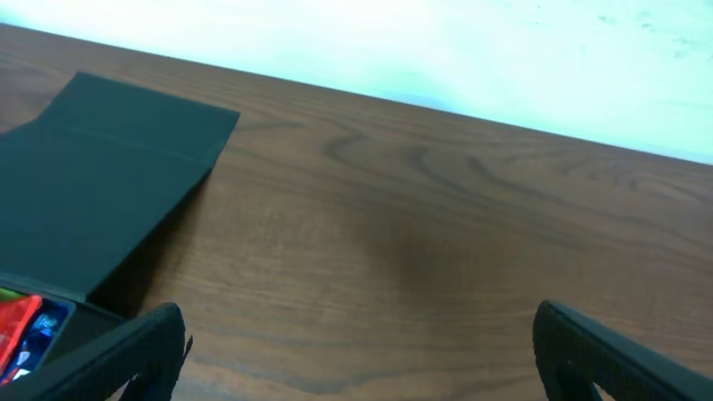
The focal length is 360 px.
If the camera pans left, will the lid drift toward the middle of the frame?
yes
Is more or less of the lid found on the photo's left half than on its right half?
more
